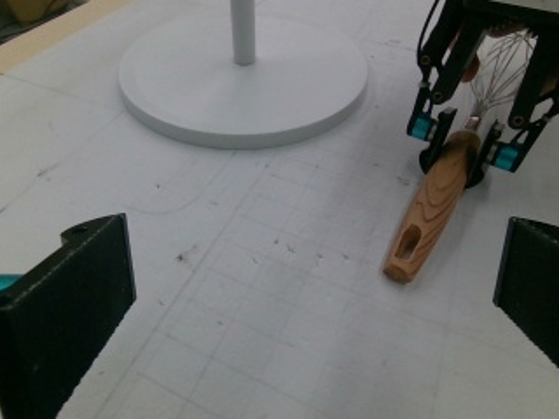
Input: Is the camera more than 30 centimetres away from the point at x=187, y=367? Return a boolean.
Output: false
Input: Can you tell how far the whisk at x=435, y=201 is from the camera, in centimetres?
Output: 21.2 centimetres
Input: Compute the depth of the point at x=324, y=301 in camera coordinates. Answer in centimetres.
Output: 18.8 centimetres
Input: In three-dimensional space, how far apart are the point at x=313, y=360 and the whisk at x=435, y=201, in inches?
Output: 4.4 inches
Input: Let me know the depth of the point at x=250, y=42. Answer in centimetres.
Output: 30.8 centimetres
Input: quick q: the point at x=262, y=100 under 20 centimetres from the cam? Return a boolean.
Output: false
